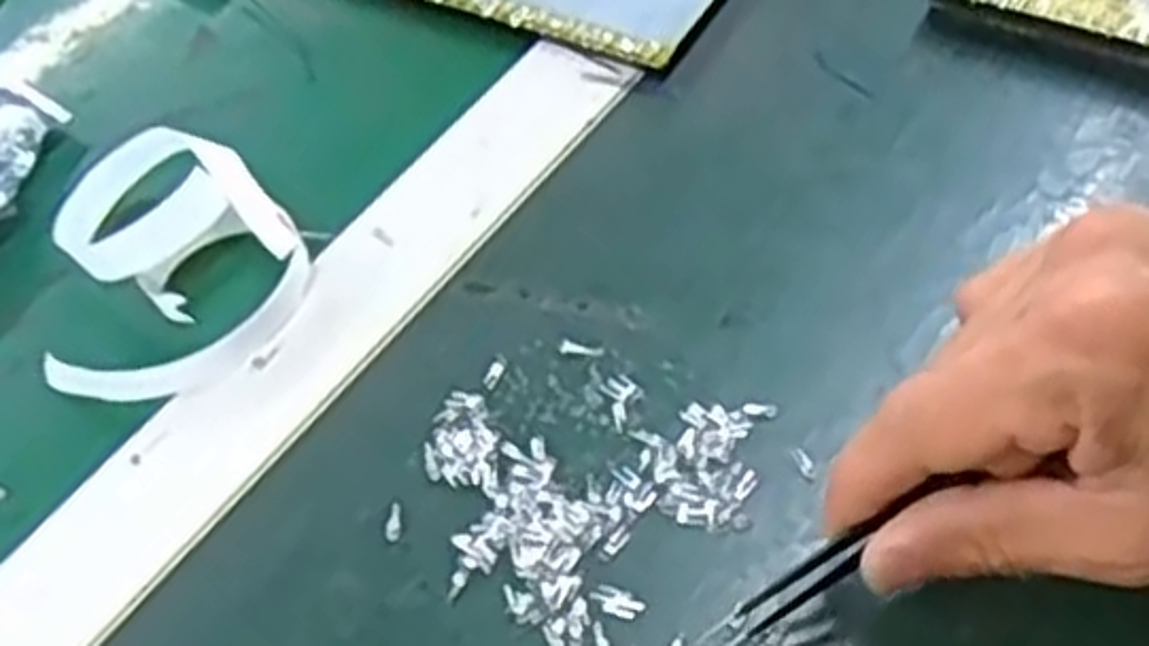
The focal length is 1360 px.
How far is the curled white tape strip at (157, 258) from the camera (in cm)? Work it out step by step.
Edges: (162, 127), (162, 402)
Real size ≈ 8.2 cm
Apparent size = 402 − 127 = 275 px
Depth = focal length × real size / apparent size = 1360 × 8.2 / 275 = 40.6 cm
